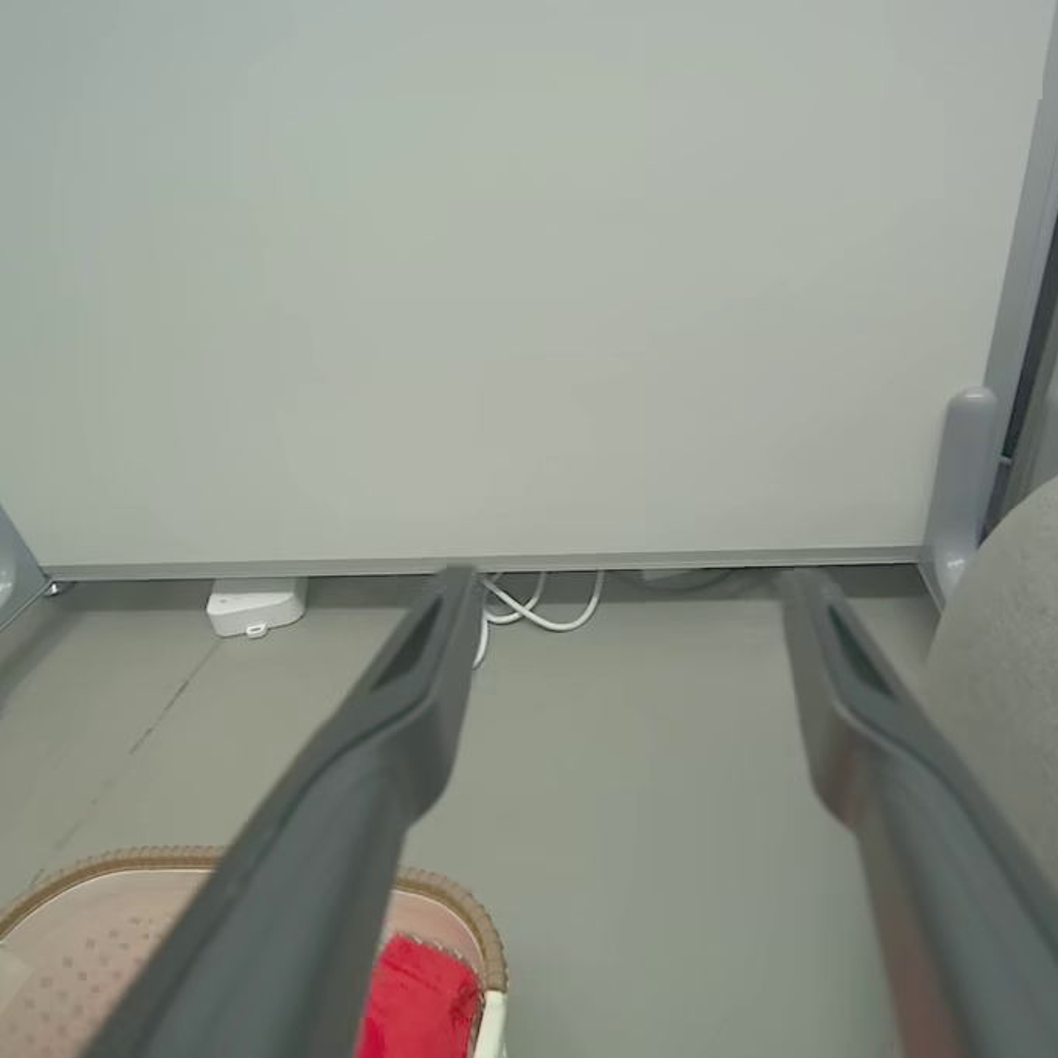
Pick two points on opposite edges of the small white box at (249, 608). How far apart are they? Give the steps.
Actual size ≈ 10.0 cm
Edge pixels: (207, 608), (304, 608)
Apparent size = 304 − 207 = 97 px
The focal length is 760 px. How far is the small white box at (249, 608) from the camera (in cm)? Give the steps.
Distance from the camera = focal length × actual size ÷ apparent size = 760 × 10.0 ÷ 97 = 78.4 cm
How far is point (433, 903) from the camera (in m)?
0.40
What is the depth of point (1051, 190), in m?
0.53
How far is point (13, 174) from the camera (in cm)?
55.7
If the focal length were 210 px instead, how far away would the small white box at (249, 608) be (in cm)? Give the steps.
Distance from the camera = focal length × actual size ÷ apparent size = 210 × 10.0 ÷ 97 = 21.6 cm
